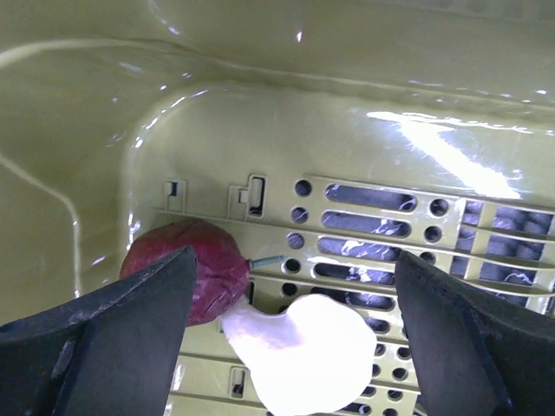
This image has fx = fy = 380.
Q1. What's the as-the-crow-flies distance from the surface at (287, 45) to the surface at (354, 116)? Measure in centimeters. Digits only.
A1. 5.0

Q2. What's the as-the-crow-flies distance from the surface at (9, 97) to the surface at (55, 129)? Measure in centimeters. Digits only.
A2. 3.0

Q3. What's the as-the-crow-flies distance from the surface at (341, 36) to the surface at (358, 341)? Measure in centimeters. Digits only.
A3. 16.6

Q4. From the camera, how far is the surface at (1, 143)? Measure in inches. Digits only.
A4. 5.0

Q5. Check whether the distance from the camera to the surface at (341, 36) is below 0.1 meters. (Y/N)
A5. N.

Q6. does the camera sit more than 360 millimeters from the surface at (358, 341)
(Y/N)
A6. N.

